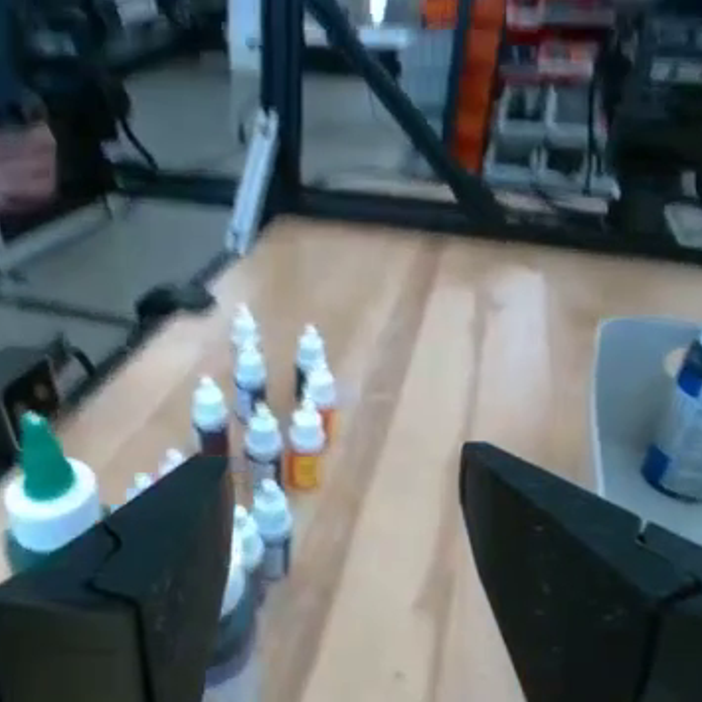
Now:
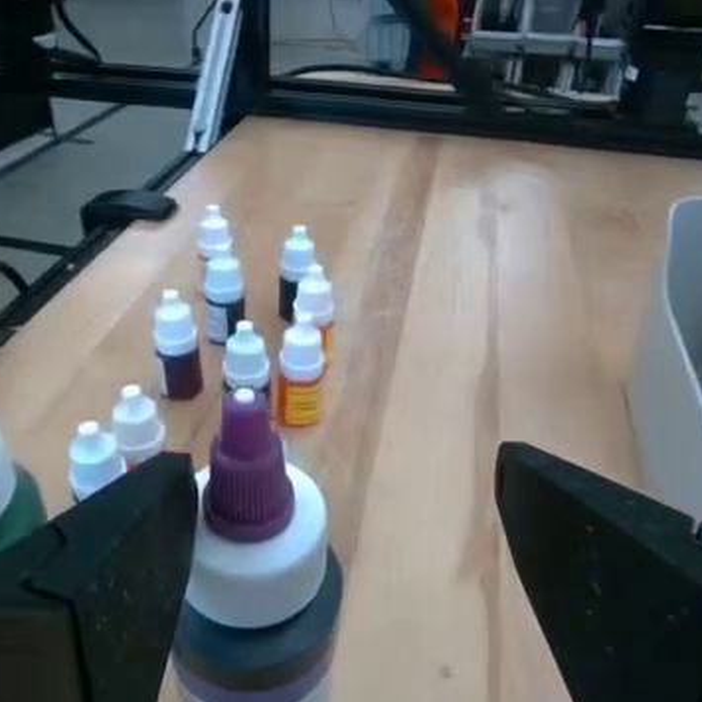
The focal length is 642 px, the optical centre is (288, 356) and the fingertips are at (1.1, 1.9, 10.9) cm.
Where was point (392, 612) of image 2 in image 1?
[363, 631]
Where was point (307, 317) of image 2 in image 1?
[312, 404]
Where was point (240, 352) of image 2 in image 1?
[259, 429]
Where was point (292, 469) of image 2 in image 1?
[296, 522]
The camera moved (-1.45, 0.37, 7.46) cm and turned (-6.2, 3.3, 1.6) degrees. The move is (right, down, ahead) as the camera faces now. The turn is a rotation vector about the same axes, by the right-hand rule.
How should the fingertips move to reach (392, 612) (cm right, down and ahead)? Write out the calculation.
Same point in image 1: (363, 631)
Lens distortion: small
Corrected for the turn = (363, 631) rotated by (6.2, -3.3, -1.6) degrees = (330, 549)
Parallax in y = 549 - 612 = -63 px
Pixels from centre = 549 - 356 = 193 px
Depth = (focal length * move down - pixels from centre * move ahead) / parallax = (642 * 0.37 - 193 * 7.46) / (-63) = (237.54 - 1439.78) / (-63) = -1202.24 / (-63) = 19.1 cm
Right of the camera = (x - centre x) * depth / focal length = (392 - 288) * 19.1 / 642 = 3.1 cm
Down from the camera = (y - centre y) * depth / focal length = (612 - 356) * 19.1 / 642 = 7.6 cm
Offset = (right, down, depth) - fingertips = (3.1, 7.6, 19.1) - (1.1, 1.9, 10.9) = (2.0, 5.7, 8.2) cm
Between the fingers? no
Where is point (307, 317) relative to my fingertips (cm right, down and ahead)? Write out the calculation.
Same point in image 1: (312, 404)
Lens distortion: small
Corrected for the turn = (312, 404) rotated by (6.2, -3.3, -1.6) degrees = (275, 334)
Parallax in x = 275 - 307 = -32 px
Pixels from centre = 275 - 288 = -13 px
Depth = (focal length * move right - pixels from centre * move ahead) / parallax = (642 * (-1.45) - (-13) * 7.46) / (-32) = (-930.9 - (-96.98)) / (-32) = -833.92 / (-32) = 26.1 cm
Right of the camera = (x - centre x) * depth / focal length = (307 - 288) * 26.1 / 642 = 0.8 cm
Down from the camera = (y - centre y) * depth / focal length = (317 - 356) * 26.1 / 642 = -1.6 cm
Offset = (right, down, depth) - fingertips = (0.8, -1.6, 26.1) - (1.1, 1.9, 10.9) = (-0.3, -3.5, 15.2) cm
Between the fingers? no
